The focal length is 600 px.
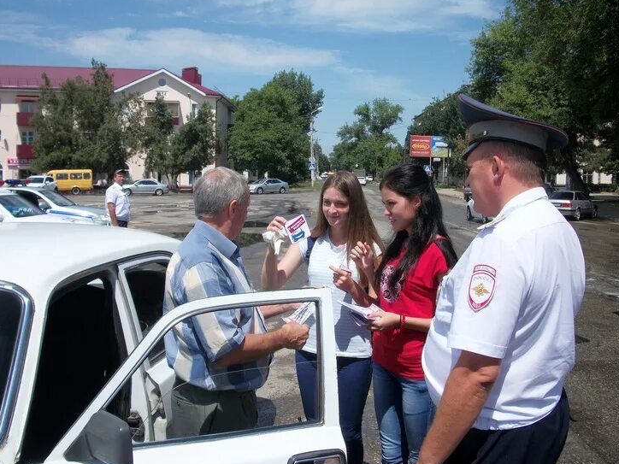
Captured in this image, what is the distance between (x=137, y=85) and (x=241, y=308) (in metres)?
65.3

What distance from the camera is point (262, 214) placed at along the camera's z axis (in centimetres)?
2803

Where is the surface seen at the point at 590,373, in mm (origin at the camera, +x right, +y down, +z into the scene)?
(2776, 1403, 5887)

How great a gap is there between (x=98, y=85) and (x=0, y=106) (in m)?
15.7

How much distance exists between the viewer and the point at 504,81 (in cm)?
5094

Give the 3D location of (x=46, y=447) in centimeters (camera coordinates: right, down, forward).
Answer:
(-116, 95, 264)

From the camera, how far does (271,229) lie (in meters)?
3.24

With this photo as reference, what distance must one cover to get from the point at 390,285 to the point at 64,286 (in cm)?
149

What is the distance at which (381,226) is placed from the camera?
21.1 metres

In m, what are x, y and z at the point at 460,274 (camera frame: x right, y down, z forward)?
(0.48, 0.14, 1.92)

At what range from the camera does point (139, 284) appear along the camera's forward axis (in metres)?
3.33

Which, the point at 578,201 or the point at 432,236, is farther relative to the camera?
the point at 578,201

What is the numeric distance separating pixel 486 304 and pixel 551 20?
83.2ft

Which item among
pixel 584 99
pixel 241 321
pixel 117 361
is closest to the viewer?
pixel 241 321

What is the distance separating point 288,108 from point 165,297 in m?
75.6

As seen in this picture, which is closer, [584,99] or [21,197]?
[21,197]

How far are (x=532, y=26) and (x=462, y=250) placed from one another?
15.6 metres

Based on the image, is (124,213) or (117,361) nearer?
(117,361)

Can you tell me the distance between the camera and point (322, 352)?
6.93ft

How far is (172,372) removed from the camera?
2.62 metres

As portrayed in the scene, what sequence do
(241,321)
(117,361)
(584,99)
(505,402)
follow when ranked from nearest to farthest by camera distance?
(505,402)
(241,321)
(117,361)
(584,99)

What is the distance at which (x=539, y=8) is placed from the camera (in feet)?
78.6

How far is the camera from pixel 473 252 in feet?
5.95
